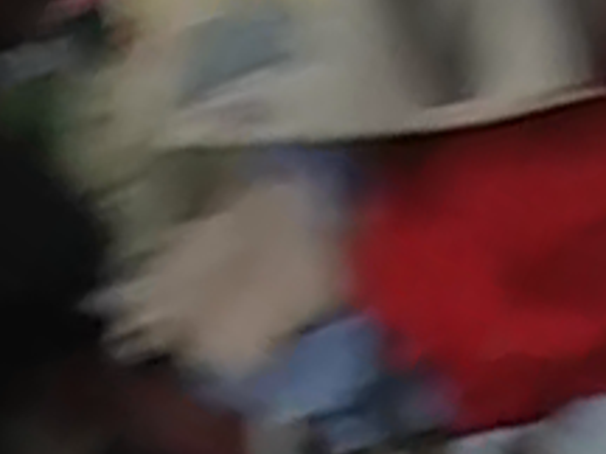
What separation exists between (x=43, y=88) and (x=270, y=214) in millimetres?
462

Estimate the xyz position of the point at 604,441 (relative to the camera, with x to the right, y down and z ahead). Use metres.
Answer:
(0.211, 0.149, 1.107)

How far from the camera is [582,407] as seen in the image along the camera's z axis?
1.090 metres

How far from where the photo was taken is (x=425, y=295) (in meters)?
1.074

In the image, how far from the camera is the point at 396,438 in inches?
51.08

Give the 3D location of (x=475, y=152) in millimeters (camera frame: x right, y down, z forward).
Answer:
(111, -48, 1011)

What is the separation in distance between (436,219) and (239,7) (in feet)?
0.640

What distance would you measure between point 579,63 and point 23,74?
2.901ft

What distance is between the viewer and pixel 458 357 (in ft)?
3.600

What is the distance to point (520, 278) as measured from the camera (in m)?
1.043

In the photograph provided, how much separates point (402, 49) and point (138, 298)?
515 millimetres

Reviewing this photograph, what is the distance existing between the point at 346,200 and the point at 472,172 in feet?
0.297

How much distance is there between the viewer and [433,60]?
3.217 feet

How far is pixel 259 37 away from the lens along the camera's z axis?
0.984 meters

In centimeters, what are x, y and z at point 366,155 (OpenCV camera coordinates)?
(4.1, -4.7, 102.8)

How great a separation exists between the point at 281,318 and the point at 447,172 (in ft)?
1.293

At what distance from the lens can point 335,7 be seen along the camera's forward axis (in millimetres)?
966

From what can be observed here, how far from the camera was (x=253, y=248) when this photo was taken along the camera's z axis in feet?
4.539
